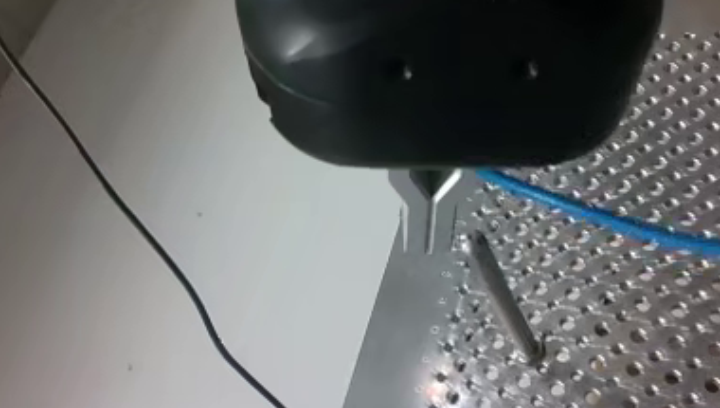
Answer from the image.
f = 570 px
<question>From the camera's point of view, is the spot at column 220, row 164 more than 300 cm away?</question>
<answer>No</answer>
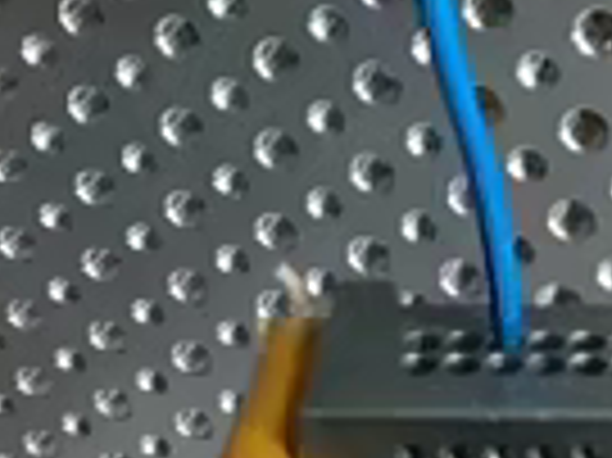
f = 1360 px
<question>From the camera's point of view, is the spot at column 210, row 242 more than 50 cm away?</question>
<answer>No</answer>
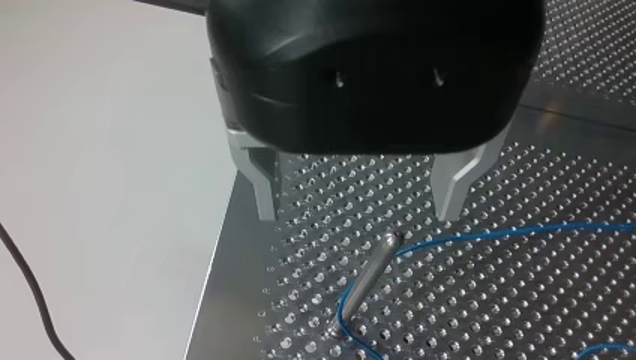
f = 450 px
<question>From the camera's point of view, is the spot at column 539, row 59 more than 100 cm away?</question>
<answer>No</answer>
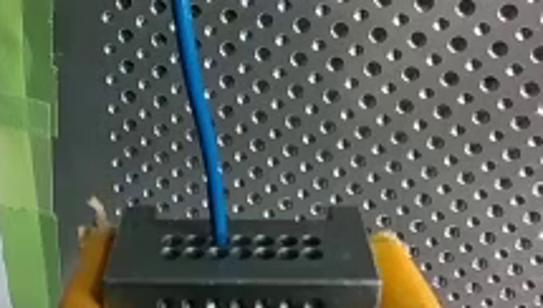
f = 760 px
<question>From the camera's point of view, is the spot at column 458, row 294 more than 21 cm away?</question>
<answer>Yes</answer>
